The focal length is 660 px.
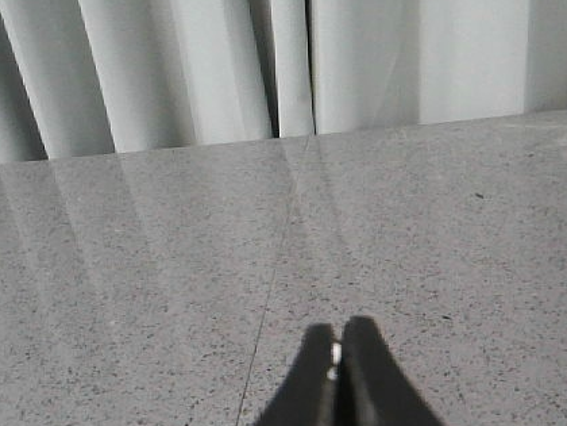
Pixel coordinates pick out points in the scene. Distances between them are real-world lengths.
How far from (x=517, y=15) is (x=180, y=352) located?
1.582ft

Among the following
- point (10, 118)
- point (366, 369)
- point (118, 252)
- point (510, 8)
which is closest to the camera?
point (366, 369)

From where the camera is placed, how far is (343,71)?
71.8cm

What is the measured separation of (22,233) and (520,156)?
473 mm

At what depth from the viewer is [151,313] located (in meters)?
0.488

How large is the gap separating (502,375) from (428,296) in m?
0.087

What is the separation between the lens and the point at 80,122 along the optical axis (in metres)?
0.828

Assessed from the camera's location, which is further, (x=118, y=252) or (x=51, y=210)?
(x=51, y=210)

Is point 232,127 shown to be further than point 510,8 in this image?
Yes

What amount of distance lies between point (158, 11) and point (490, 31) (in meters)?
0.364

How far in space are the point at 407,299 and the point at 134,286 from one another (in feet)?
0.697

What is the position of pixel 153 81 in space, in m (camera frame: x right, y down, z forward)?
(-0.150, -0.152, 0.782)

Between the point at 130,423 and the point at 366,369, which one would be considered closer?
the point at 366,369

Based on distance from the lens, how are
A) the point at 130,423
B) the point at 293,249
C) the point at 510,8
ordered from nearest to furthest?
the point at 130,423 < the point at 293,249 < the point at 510,8

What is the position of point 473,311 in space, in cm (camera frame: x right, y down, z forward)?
(12.3, 6.4, 42.7)

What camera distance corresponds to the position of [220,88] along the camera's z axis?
751mm

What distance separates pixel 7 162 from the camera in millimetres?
831

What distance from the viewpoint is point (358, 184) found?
62.2cm

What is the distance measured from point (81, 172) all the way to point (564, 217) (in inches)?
20.08

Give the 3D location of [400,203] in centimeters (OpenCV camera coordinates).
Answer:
(10.2, -0.8, 57.6)

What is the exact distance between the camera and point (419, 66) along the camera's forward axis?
73.4 centimetres

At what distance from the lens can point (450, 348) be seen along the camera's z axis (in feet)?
1.312

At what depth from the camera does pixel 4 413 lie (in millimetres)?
419
